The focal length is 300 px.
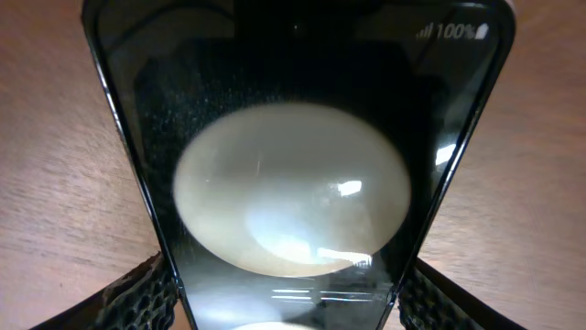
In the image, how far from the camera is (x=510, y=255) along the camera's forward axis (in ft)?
0.595

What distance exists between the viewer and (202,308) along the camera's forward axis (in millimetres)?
97

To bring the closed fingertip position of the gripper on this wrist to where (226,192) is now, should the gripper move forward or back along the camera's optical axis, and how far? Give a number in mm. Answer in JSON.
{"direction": "back", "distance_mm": 22}

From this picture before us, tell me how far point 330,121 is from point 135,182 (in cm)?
14.5

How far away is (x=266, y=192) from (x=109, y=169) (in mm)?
133

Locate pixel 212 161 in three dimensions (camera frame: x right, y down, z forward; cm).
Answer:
(-1.9, -0.1, 6.9)

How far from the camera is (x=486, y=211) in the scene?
0.547 ft

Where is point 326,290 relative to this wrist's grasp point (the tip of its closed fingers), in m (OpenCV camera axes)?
(0.011, 0.005, -0.003)

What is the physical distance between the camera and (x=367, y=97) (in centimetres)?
6.1

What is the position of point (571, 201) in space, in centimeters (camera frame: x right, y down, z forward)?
(15.2, 1.9, 16.1)

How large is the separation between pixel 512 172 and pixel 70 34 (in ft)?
0.737

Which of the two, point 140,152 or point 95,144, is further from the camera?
point 95,144

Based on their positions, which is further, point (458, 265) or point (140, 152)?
point (458, 265)

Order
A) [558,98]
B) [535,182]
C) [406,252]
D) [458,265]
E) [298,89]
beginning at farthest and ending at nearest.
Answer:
[458,265] > [535,182] > [558,98] > [406,252] > [298,89]

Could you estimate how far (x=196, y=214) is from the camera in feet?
0.249

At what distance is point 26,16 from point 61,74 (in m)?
0.025

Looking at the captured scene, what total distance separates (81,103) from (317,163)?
0.139 metres

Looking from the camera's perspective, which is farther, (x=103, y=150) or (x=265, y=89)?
(x=103, y=150)

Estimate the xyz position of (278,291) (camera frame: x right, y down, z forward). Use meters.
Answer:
(-0.005, 0.039, 0.092)

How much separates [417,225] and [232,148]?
0.051 metres

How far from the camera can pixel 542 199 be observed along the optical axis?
0.530ft

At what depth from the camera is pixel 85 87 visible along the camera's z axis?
0.469 ft

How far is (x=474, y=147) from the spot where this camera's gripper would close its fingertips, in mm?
115

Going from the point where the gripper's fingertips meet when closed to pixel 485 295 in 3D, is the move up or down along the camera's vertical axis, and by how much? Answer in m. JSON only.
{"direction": "down", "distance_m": 0.054}

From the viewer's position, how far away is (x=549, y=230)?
17.1 cm

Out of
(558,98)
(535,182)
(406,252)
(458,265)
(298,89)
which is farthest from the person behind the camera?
(458,265)

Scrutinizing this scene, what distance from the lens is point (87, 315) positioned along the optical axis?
0.190 feet
